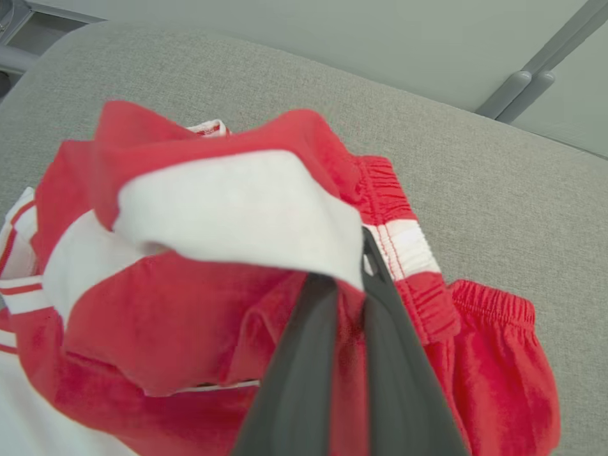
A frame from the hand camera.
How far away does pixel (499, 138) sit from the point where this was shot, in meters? That's 0.286 meters.
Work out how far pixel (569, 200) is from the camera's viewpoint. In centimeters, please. Roughly 26.8 centimeters.
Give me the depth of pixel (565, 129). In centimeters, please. About 63.7 centimeters.
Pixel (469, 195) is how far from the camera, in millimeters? I'd say 251 millimeters.
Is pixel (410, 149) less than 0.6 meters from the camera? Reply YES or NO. YES
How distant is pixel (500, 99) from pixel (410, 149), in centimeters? Around 46.5 centimeters.
